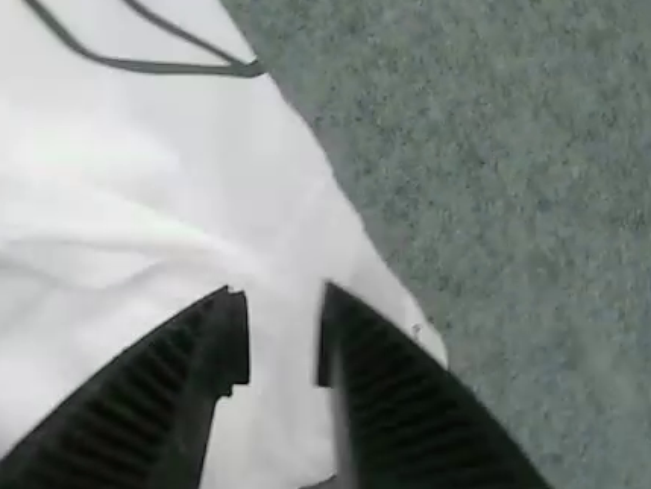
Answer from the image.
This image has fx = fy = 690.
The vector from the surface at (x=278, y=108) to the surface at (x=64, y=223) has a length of 0.07m.
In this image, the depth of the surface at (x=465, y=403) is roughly 0.10m.
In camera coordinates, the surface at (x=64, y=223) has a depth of 0.17m.
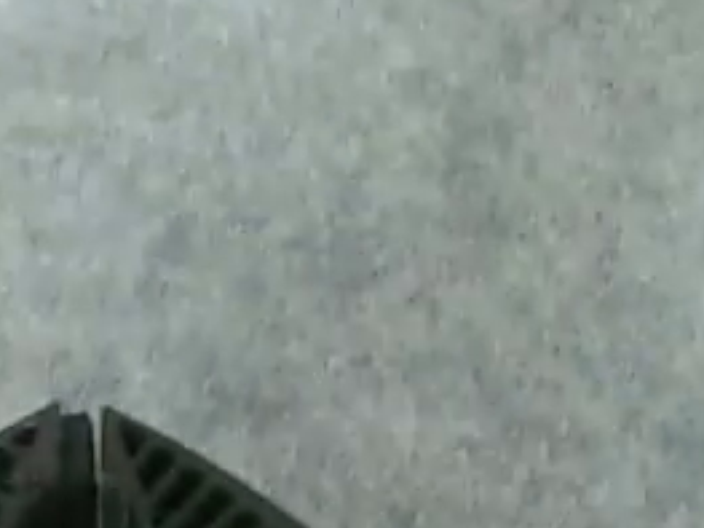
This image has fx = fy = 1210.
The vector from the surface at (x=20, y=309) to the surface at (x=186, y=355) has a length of 0.03m.
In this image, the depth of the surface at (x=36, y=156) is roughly 0.19m.
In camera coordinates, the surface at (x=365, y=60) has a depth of 0.21m.
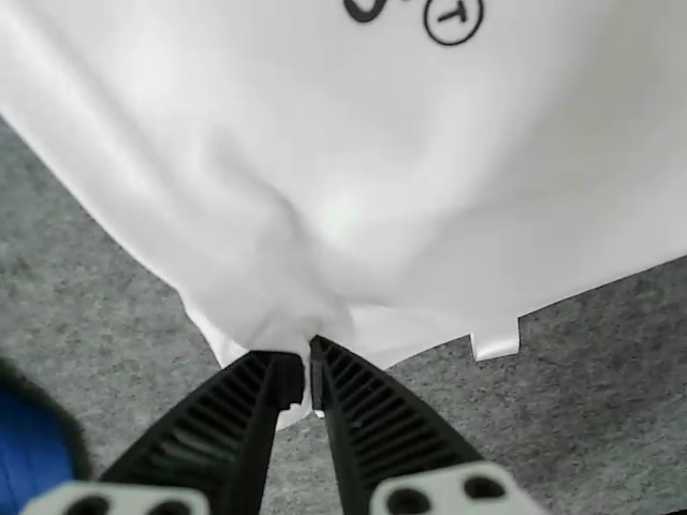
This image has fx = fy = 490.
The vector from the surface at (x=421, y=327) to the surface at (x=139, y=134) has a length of 0.09m.
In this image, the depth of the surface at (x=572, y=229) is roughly 0.13m.
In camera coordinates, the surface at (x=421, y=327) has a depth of 0.14m.
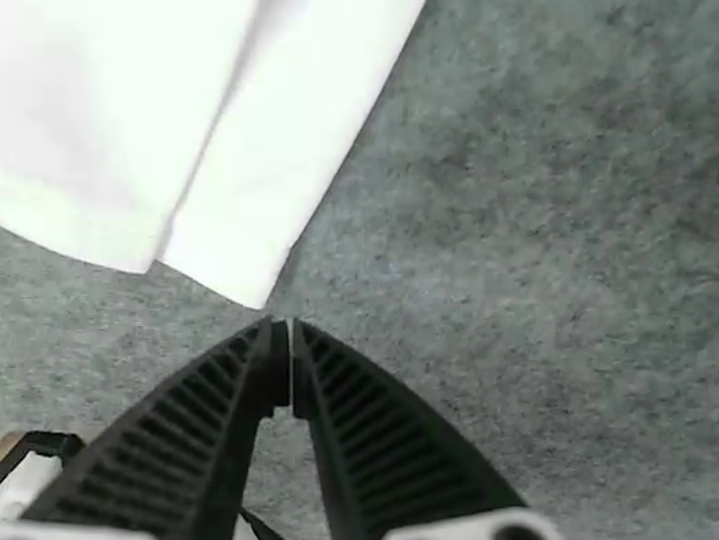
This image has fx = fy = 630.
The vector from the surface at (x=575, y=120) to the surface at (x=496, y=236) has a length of 0.03m.
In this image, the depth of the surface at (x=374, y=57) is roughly 0.12m.
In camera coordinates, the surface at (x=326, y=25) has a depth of 0.11m.
